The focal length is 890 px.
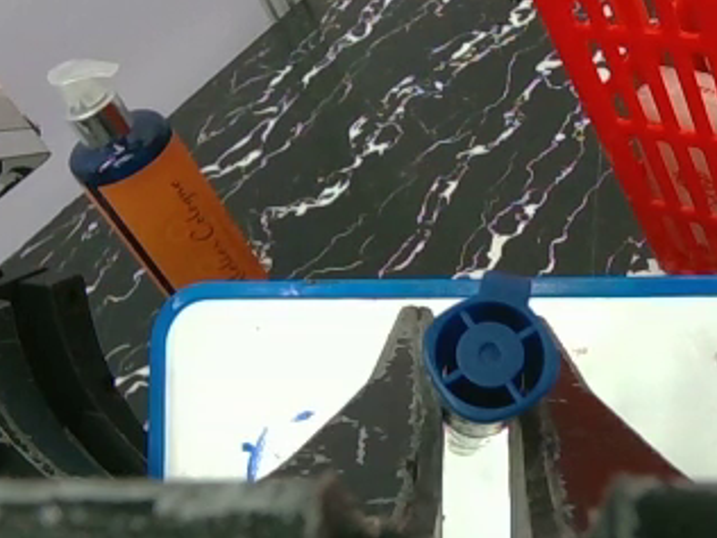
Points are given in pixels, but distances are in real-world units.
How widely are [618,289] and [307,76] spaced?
561mm

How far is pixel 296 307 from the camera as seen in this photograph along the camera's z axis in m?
0.284

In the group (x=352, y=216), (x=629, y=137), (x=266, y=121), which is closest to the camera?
(x=629, y=137)

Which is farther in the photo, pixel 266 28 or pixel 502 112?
pixel 266 28

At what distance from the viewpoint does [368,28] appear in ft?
2.572

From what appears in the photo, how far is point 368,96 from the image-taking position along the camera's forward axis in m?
0.695

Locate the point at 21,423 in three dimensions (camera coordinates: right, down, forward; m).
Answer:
(-0.095, 0.044, 0.274)

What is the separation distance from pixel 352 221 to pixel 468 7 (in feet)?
0.854

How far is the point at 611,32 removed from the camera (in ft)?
1.053

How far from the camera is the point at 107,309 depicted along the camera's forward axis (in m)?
0.629

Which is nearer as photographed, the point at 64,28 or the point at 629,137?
the point at 629,137

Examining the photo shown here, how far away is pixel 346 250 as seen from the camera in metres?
0.568

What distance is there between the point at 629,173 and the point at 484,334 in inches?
12.44

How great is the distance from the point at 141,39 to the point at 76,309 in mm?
550

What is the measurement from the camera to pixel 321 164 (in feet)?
2.133

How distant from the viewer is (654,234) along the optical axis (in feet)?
1.338

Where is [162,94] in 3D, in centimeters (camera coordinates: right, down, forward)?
(-17.4, -15.9, 83.1)

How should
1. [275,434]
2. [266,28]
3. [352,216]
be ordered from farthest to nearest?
[266,28] > [352,216] > [275,434]

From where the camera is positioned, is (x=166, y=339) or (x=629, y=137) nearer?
(x=166, y=339)

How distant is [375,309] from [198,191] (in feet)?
0.821

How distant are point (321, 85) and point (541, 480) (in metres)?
0.675

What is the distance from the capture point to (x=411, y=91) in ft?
2.220

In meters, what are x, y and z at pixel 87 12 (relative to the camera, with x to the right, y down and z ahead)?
(-0.224, -0.215, 0.774)
